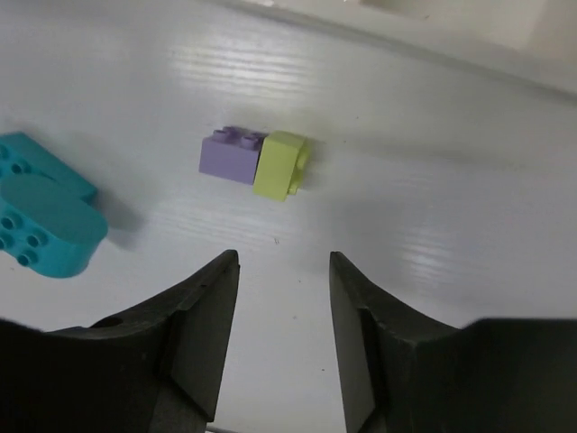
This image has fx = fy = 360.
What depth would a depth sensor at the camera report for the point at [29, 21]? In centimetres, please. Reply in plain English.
From where the picture was taken, the point at [29, 21] is about 21.1 centimeters away.
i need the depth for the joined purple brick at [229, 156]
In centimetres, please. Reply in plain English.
From where the picture was taken, the joined purple brick at [229, 156] is about 19.1 centimeters away.
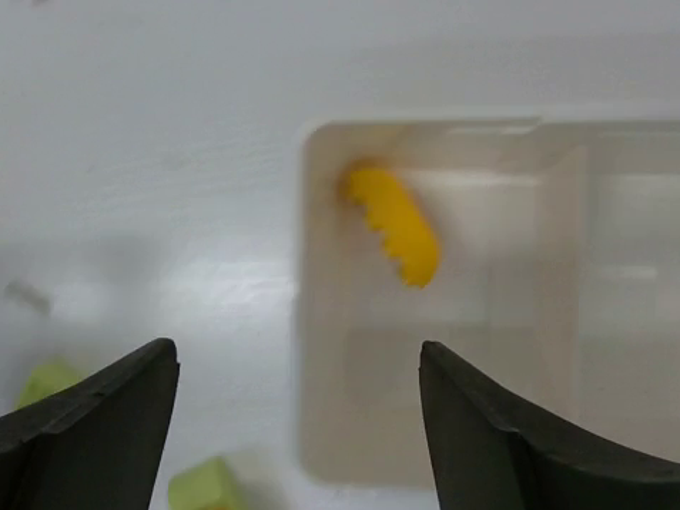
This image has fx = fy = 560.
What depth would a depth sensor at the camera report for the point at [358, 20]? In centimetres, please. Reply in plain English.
From where the picture was taken, the point at [358, 20] is about 29.0 centimeters away.
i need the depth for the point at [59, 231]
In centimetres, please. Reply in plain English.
From where the picture was taken, the point at [59, 231] is about 30.3 centimeters away.
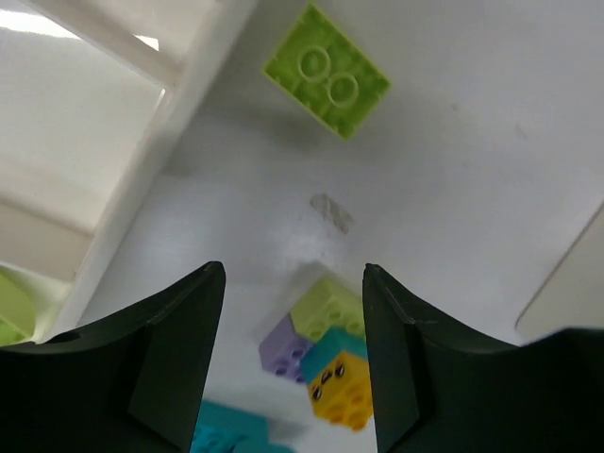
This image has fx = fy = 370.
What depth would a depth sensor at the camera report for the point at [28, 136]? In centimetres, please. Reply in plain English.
From where the picture was taken, the point at [28, 136] is about 15.1 centimeters away.
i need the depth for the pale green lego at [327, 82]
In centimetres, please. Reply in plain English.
From where the picture was taken, the pale green lego at [327, 82] is about 14.9 centimeters away.
